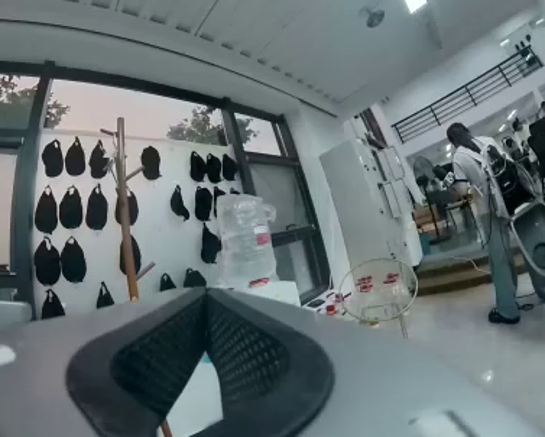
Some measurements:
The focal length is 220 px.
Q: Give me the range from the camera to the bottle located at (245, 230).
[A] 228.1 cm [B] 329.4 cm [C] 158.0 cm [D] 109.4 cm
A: [D] 109.4 cm
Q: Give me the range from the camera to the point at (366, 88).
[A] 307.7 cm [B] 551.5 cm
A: [A] 307.7 cm
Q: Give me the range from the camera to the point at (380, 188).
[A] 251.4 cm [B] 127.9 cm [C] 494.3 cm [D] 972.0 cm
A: [A] 251.4 cm
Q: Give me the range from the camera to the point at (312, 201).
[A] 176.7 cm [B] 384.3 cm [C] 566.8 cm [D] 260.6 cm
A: [D] 260.6 cm
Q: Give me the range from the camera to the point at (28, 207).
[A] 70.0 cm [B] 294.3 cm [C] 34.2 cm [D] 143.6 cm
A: [A] 70.0 cm
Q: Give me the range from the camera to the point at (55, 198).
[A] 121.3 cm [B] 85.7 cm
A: [B] 85.7 cm
